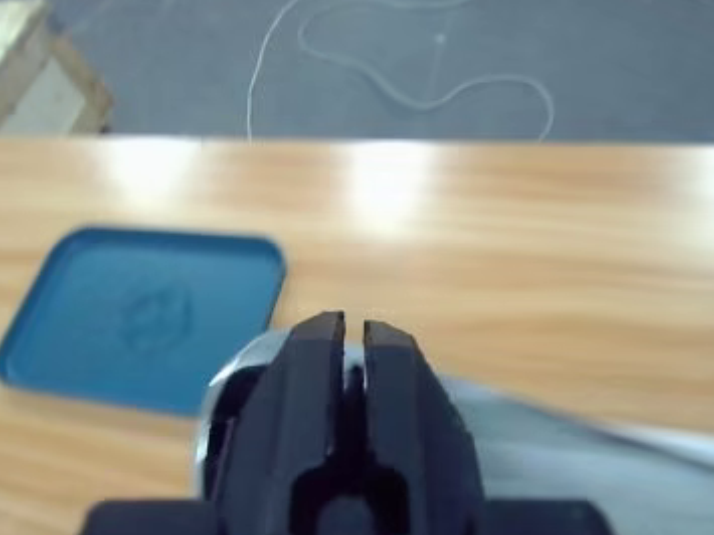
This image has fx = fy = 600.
Find the depth of pixel (151, 264).

That's 53.1 centimetres.

How far do you reckon pixel (121, 200) is from pixel (188, 379)?

Somewhere around 22.5 centimetres.

I'm trying to tell which is farther from the camera, pixel (188, 379) or pixel (55, 224).

Farther: pixel (55, 224)

Tell me the distance from the viewpoint to pixel (121, 200).

Around 59.0 centimetres.

Which is farther out, pixel (69, 423) or pixel (21, 210)?

Pixel (21, 210), I'd say.

Let me know the depth of pixel (690, 431).

Depth: 35.4 centimetres.

Find the real distance, not the image one, between pixel (55, 224) and pixel (21, 210).

Around 5.5 centimetres, point to point.

